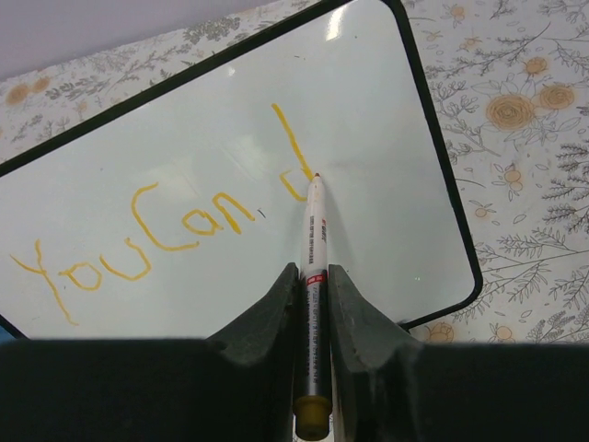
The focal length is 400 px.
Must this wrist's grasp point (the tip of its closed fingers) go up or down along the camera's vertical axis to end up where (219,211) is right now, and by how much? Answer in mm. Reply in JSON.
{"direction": "up", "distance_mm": 25}

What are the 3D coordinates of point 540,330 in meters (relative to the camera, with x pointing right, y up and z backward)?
(0.177, -0.079, -0.273)

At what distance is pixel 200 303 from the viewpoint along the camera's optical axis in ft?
0.848

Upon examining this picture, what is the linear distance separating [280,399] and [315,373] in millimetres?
28

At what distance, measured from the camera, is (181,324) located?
0.875 feet

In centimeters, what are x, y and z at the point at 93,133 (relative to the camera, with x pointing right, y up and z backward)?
(-10.2, 4.4, -20.8)

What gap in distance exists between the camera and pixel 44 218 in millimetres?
231

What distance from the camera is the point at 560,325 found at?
0.271 m

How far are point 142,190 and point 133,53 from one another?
41.1cm

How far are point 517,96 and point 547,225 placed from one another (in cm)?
12.7

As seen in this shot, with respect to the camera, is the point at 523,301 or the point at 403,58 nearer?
the point at 403,58

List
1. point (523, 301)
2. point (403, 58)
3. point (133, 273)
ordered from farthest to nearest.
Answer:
point (523, 301)
point (133, 273)
point (403, 58)

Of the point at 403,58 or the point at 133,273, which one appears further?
the point at 133,273

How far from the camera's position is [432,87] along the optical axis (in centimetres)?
38.2

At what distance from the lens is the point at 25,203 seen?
0.227 m

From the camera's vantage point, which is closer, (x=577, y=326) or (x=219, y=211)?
(x=219, y=211)

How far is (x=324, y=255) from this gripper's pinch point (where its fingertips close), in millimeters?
9

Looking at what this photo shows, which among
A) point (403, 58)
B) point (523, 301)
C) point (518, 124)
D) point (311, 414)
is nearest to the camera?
point (311, 414)

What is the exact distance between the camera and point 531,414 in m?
0.029

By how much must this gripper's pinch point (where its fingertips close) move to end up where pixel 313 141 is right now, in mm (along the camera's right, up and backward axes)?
(2, 61, -56)

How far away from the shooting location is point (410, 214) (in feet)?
0.731

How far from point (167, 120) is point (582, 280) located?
29.9 centimetres

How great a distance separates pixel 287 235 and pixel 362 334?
0.152 m

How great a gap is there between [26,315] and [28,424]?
283mm

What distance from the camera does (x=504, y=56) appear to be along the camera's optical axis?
1.213ft

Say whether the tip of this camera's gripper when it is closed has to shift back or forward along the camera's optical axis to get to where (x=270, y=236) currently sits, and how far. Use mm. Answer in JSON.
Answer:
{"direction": "forward", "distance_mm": 85}

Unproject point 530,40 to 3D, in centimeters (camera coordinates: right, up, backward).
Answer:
(22.7, 17.3, -36.8)
